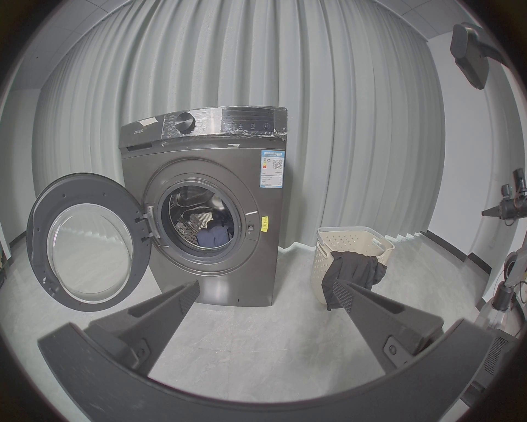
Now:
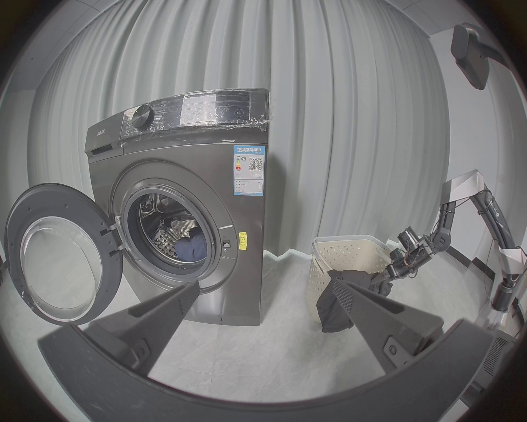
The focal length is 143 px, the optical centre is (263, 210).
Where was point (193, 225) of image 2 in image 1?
[211, 217]
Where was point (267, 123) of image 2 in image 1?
[286, 134]
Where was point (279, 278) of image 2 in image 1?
[286, 267]
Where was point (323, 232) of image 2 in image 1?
[326, 223]
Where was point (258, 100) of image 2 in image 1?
[281, 117]
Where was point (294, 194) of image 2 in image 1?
[299, 191]
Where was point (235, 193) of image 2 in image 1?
[261, 186]
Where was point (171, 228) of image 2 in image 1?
[190, 221]
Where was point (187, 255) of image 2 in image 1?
[208, 242]
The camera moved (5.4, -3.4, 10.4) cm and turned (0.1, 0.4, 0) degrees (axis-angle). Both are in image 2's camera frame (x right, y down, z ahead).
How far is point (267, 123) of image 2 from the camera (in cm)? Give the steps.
Same point in image 1: (286, 134)
Lens distortion: too large to triangulate
Depth: about 26.5 cm
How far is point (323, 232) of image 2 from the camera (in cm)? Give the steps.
Same point in image 1: (326, 223)
Lens distortion: small
With the camera's turn undone = (326, 223) rotated by (-0.1, -0.4, 0) degrees = (325, 223)
Disparity in y = 223 - 232 = -9 px, too small to triangulate
Depth: about 103.8 cm
